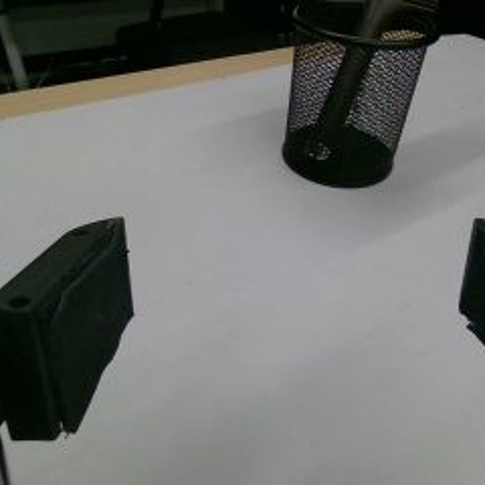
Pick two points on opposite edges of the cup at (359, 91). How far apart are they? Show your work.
Actual size: about 7.5 cm
Endpoints: (292, 86), (411, 96)
Apparent size = sqrt((411 - 292)^2 + (96 - 86)^2) = 119 px
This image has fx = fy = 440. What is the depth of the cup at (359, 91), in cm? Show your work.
Depth = focal length * actual size / apparent size = 440 * 7.5 / 119 = 27.7 cm
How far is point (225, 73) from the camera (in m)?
0.490
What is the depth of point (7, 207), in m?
0.264
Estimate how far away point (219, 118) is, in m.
0.370
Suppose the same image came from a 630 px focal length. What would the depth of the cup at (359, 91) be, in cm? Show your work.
Depth = focal length * actual size / apparent size = 630 * 7.5 / 119 = 39.7 cm
